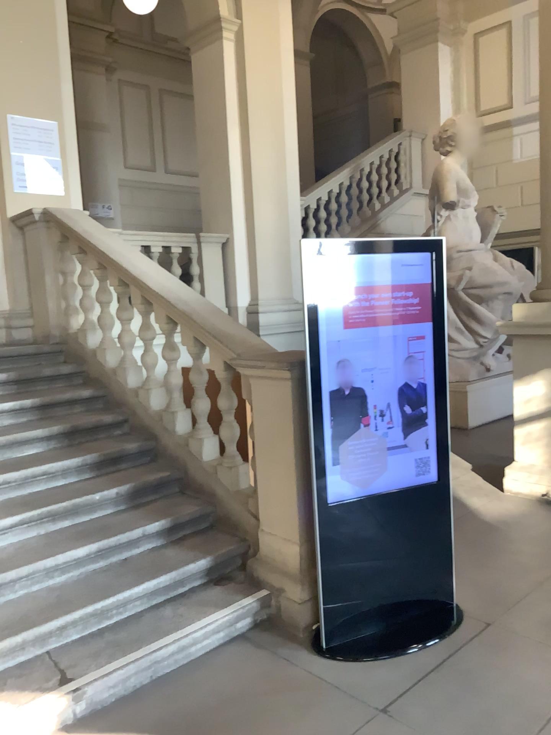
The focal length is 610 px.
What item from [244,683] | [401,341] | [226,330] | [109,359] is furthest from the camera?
[109,359]

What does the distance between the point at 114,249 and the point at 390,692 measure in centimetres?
310

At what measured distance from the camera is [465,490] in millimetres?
4738

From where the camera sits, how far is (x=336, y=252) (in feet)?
8.85

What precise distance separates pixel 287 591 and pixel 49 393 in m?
2.26

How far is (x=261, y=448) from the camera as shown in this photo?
10.0 ft

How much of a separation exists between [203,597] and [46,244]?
3234 millimetres

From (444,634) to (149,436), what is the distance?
2173 mm

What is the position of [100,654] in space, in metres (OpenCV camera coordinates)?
(-0.72, 1.22, 2.53)

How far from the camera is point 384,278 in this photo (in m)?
2.82

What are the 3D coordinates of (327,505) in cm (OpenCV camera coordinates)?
(24, 65, 273)

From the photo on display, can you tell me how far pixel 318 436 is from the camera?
274 cm

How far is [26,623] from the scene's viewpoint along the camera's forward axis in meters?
2.59

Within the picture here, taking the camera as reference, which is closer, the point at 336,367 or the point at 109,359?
the point at 336,367

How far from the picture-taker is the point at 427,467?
300cm

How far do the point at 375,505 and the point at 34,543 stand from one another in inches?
65.8

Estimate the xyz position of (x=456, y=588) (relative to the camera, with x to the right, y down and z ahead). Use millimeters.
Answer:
(955, 1202, 3217)

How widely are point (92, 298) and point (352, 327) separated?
2.51m

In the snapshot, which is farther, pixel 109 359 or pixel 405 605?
pixel 109 359

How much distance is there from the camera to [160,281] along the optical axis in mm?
3826

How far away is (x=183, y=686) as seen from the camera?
98.7 inches

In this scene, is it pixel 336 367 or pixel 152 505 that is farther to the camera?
pixel 152 505

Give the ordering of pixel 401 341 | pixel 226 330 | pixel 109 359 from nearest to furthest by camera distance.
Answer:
pixel 401 341 < pixel 226 330 < pixel 109 359
